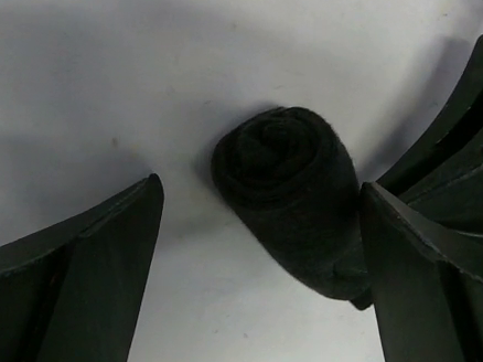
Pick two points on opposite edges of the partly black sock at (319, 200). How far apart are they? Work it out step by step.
Real span ≈ 4.5 cm
Edges: (264, 247), (354, 172)
Span in the image = sqrt((354 - 264)^2 + (247 - 172)^2) = 117 px
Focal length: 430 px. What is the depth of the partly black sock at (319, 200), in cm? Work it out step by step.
Distance from the camera = focal length * real span / span in the image = 430 * 4.5 / 117 = 16.5 cm
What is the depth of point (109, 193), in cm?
14.4
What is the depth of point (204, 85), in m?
0.150
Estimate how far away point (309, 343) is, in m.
0.249
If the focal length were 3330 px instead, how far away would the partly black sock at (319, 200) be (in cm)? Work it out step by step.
Distance from the camera = focal length * real span / span in the image = 3330 * 4.5 / 117 = 128.1 cm
